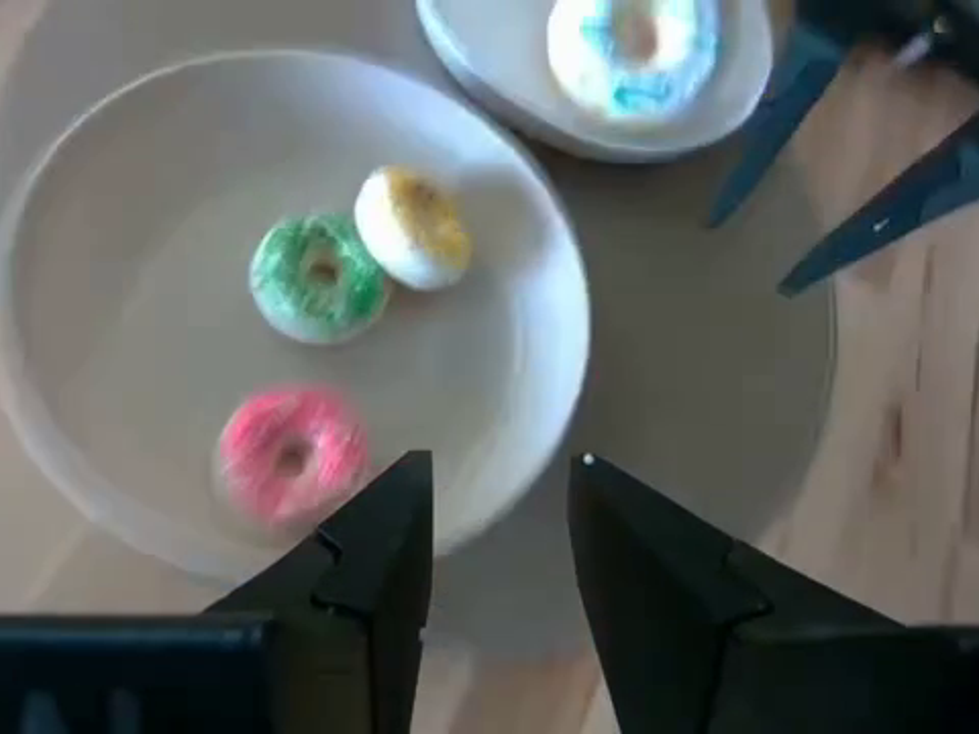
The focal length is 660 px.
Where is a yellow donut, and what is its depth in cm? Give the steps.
Location: (415, 221)
Opposite edges: (383, 169), (441, 285)
Apparent size = √((441 − 383)² + (285 − 169)²) = 130 px
Real size ≈ 4.8 cm
Distance from the camera = focal length × real size / apparent size = 660 × 4.8 / 130 = 24.4 cm
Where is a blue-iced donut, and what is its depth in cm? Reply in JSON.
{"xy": [633, 49], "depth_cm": 30.6}
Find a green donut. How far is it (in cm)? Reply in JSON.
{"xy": [319, 276], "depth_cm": 23.7}
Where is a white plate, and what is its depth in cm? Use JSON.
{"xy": [498, 92], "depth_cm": 29.5}
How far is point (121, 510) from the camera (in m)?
0.186
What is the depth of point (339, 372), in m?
0.245
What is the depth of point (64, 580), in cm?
20.5
